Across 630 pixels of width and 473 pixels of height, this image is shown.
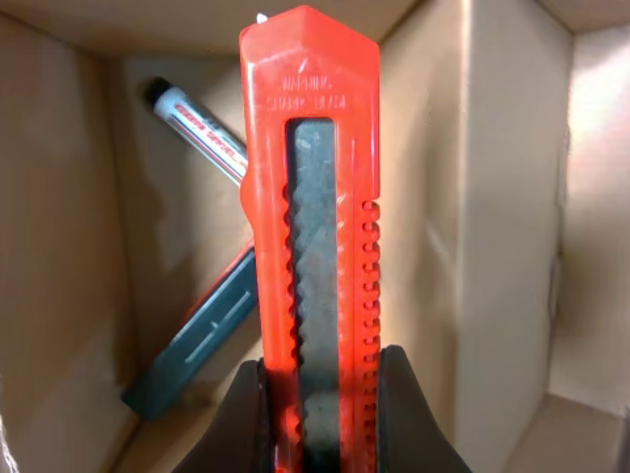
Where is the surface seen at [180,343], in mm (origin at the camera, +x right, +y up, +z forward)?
(-61, -49, 195)

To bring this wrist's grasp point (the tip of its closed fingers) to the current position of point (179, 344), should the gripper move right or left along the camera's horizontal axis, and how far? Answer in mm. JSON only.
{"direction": "left", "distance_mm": 62}

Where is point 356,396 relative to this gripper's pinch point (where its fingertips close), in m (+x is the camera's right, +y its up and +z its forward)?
(0.007, 0.006, -0.020)

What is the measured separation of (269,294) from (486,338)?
0.113 metres

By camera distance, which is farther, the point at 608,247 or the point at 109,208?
the point at 608,247

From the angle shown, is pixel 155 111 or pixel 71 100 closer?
pixel 71 100

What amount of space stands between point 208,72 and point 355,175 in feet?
0.526

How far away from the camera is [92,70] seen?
196 mm

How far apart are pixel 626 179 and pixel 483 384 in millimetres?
129

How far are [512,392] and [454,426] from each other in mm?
66

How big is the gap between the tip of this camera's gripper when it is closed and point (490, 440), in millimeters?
118

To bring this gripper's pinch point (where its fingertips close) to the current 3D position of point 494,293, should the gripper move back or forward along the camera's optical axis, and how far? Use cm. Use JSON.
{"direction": "forward", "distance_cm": 6.5}

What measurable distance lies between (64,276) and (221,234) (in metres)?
0.073

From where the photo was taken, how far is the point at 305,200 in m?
0.074

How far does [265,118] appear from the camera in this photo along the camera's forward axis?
0.230 feet

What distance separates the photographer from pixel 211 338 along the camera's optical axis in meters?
0.199

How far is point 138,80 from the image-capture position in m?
0.204

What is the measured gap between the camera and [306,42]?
6.7 cm

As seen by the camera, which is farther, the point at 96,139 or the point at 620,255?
the point at 620,255

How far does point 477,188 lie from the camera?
0.444 ft

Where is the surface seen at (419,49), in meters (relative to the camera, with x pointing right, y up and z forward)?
(0.035, 0.063, 0.143)

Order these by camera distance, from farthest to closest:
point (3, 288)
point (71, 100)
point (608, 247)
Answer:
1. point (608, 247)
2. point (71, 100)
3. point (3, 288)

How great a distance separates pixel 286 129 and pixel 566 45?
0.643 feet

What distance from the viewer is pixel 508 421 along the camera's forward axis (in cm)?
19.3

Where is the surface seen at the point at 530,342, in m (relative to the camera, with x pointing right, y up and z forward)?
(0.107, -0.052, 0.209)

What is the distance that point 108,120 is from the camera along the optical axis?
206 mm

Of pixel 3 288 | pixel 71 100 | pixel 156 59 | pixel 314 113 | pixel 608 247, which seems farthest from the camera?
pixel 608 247
